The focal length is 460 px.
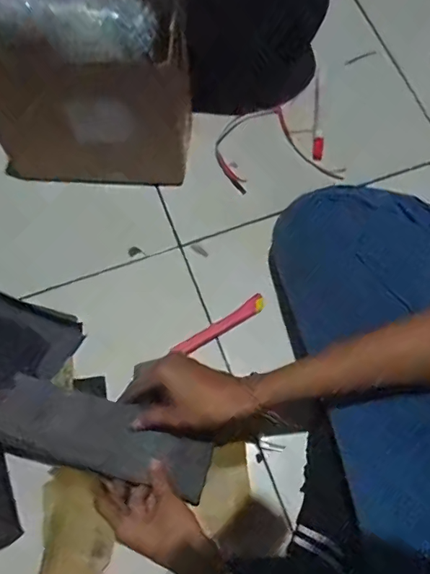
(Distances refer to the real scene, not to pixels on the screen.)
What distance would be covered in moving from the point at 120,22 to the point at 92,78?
0.062 metres

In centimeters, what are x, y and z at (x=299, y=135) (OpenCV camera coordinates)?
(11.6, -20.3, 66.3)

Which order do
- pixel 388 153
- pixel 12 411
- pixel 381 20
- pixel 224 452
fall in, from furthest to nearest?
pixel 388 153 > pixel 381 20 > pixel 224 452 > pixel 12 411

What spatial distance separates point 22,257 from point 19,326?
29.2 centimetres

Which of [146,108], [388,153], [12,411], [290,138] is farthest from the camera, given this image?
[388,153]

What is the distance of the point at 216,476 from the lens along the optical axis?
0.485 m

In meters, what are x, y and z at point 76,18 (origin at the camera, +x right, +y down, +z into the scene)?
(-0.139, -0.265, 0.509)

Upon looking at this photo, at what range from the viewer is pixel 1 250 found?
0.813 m

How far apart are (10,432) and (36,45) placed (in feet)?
1.314

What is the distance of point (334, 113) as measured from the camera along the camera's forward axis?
0.913 m

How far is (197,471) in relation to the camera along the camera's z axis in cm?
45.5

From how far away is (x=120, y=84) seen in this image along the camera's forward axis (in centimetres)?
54.2

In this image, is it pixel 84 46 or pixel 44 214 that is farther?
pixel 44 214

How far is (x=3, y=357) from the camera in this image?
53.6 cm

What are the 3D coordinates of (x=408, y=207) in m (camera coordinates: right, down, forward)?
(0.206, -0.081, 0.500)

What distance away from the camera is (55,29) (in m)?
0.513

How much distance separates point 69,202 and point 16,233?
106 millimetres

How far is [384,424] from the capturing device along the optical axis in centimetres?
40.2

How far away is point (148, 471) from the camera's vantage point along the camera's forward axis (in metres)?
0.434

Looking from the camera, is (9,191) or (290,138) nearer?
(290,138)

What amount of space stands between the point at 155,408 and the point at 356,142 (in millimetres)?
710

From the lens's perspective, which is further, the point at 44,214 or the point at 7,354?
the point at 44,214

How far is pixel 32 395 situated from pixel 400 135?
0.758 meters
